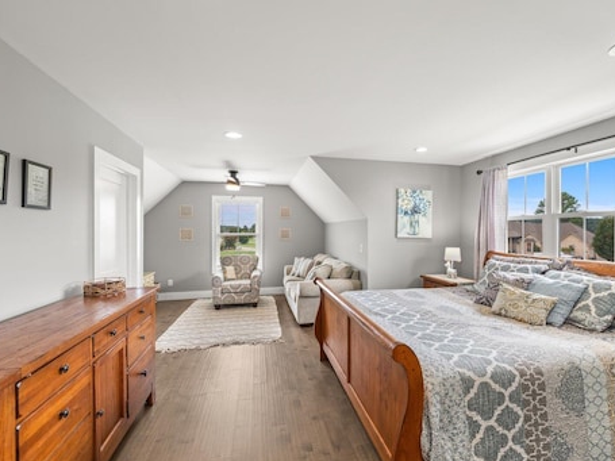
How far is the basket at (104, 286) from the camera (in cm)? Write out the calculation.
Opposite edges: (82, 288), (126, 287)
Actual span ≈ 31.6 cm
Span in the image = √((126 - 82)² + (288 - 287)²) = 44 px
Focal length ≈ 310 px
Distance = focal length × actual span / span in the image = 310 × 31.6 / 44 = 222.6 cm
